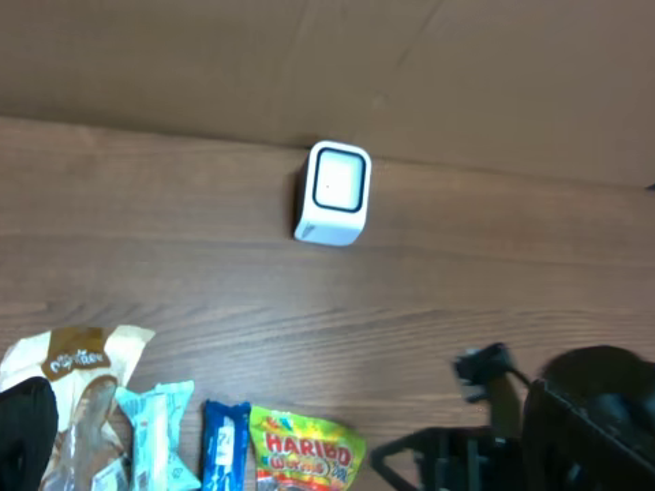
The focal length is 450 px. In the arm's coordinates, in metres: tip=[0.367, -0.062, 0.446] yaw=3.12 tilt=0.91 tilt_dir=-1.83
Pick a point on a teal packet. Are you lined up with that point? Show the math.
Teal packet: at (153, 408)
Going straight down, the gripper lands at: (164, 436)
Error right in the picture ≈ -0.014 m
Error up in the picture ≈ 0.027 m
Picture right, in the arm's axes = (cos(yaw), sin(yaw)) = (cos(3.12), sin(3.12)) = (-1.000, 0.022)
Picture up, in the arm's axes = (-sin(yaw), cos(yaw)) = (-0.022, -1.000)
Move = error right × picture right + error up × picture up = -0.014 × (-1.000, 0.022) + 0.027 × (-0.022, -1.000) = (0.013, -0.027) m
New position = tip + move = (0.367, -0.062) + (0.013, -0.027) = (0.380, -0.089) m
Distance to move = √(0.013² + (-0.027)²) = 0.030 m
Lined up (within 0.02 m)? 0.030 ≥ 0.02, so no
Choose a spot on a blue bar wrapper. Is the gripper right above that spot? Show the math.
Blue bar wrapper: at (225, 420)
Going straight down, the gripper lands at: (164, 436)
Error right in the picture ≈ 0.065 m
Error up in the picture ≈ 0.017 m
Picture right, in the arm's axes = (cos(yaw), sin(yaw)) = (cos(3.12), sin(3.12)) = (-1.000, 0.022)
Picture up, in the arm's axes = (-sin(yaw), cos(yaw)) = (-0.022, -1.000)
Move = error right × picture right + error up × picture up = 0.065 × (-1.000, 0.022) + 0.017 × (-0.022, -1.000) = (-0.065, -0.016) m
New position = tip + move = (0.367, -0.062) + (-0.065, -0.016) = (0.302, -0.078) m
Distance to move = √((-0.065)² + (-0.016)²) = 0.067 m
Lined up (within 0.02 m)? 0.067 ≥ 0.02, so no
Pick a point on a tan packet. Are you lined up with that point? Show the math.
Tan packet: at (83, 356)
Going straight down, the gripper lands at: (164, 436)
Error right in the picture ≈ -0.089 m
Error up in the picture ≈ 0.072 m
Picture right, in the arm's axes = (cos(yaw), sin(yaw)) = (cos(3.12), sin(3.12)) = (-1.000, 0.022)
Picture up, in the arm's axes = (-sin(yaw), cos(yaw)) = (-0.022, -1.000)
Move = error right × picture right + error up × picture up = -0.089 × (-1.000, 0.022) + 0.072 × (-0.022, -1.000) = (0.087, -0.074) m
New position = tip + move = (0.367, -0.062) + (0.087, -0.074) = (0.454, -0.136) m
Distance to move = √(0.087² + (-0.074)²) = 0.114 m
Lined up (within 0.02 m)? 0.114 ≥ 0.02, so no
